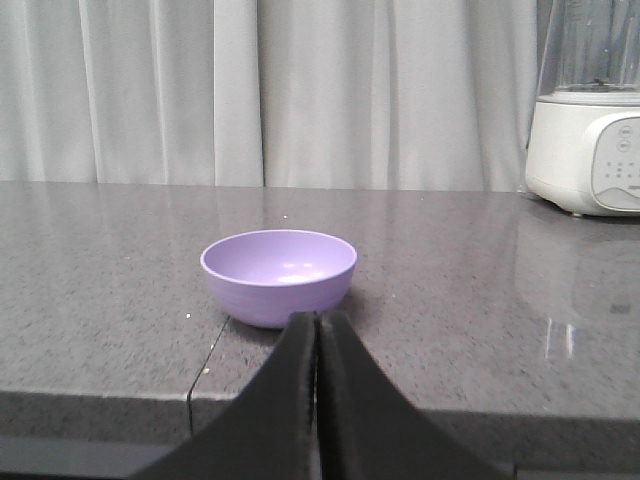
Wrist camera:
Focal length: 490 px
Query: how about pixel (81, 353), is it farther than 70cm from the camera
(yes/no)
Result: No
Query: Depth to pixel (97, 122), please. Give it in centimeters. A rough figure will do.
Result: 93cm
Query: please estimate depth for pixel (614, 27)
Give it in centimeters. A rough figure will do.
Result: 75cm
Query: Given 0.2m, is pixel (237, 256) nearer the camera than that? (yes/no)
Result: No
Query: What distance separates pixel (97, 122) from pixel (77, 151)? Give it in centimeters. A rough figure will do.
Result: 8cm
